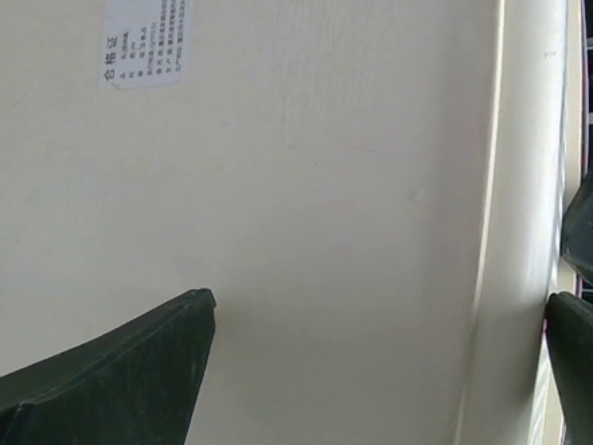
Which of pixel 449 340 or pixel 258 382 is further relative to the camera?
pixel 258 382

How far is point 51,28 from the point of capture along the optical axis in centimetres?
19.0

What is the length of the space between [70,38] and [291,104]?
8.1 centimetres

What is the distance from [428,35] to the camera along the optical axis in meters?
0.133

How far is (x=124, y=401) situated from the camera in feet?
0.341

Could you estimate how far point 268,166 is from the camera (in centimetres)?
14.8

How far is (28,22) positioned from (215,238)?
0.333 feet

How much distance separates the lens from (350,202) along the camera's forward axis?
13.7 centimetres

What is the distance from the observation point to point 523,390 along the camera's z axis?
0.408 ft

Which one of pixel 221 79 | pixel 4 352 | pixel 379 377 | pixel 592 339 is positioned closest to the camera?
pixel 592 339

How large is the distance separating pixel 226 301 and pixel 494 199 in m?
0.071

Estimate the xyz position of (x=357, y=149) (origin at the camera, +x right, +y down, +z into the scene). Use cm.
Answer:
(1.5, -1.7, 13.8)

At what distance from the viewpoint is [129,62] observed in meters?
0.173

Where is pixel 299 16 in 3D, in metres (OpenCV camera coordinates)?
(0.001, -0.052, 0.149)

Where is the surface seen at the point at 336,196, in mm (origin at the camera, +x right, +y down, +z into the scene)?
(10, -6, 139)

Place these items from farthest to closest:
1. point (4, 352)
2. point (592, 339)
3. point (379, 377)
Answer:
1. point (4, 352)
2. point (379, 377)
3. point (592, 339)

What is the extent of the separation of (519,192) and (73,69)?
0.136m

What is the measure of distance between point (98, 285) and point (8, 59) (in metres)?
0.083

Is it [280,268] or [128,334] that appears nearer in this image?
[128,334]

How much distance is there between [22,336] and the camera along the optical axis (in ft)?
0.603

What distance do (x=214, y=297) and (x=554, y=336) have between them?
85mm

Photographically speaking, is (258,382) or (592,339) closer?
(592,339)

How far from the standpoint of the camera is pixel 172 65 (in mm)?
165
